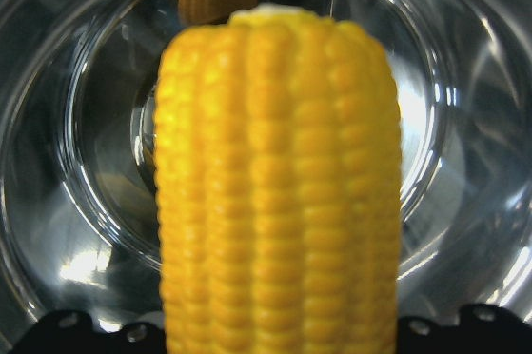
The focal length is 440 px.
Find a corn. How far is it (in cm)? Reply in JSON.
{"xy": [277, 118], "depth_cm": 8.3}
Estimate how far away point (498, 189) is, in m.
0.202
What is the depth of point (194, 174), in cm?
8.9
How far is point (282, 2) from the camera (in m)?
0.206
